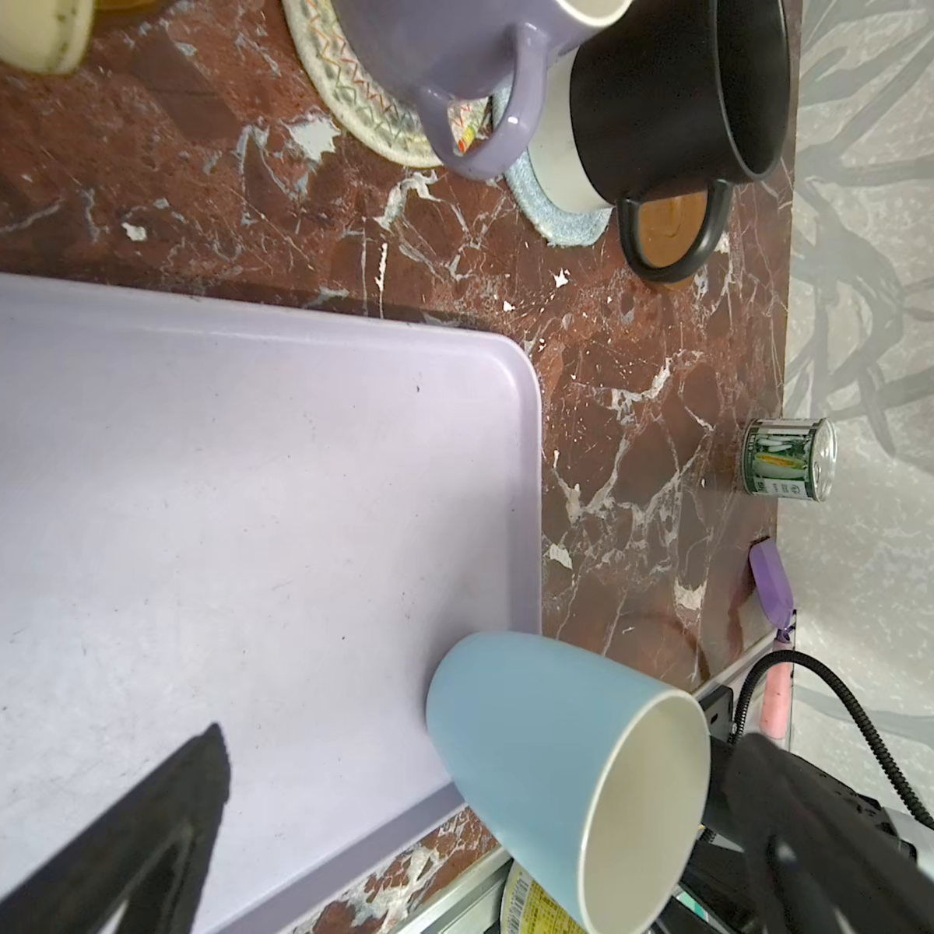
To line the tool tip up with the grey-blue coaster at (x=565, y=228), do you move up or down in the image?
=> up
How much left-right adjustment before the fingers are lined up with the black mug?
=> 8.0 cm right
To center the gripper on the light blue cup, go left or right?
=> right
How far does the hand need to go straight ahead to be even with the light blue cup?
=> approx. 6.0 cm
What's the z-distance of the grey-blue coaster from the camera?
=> approx. 30.4 cm
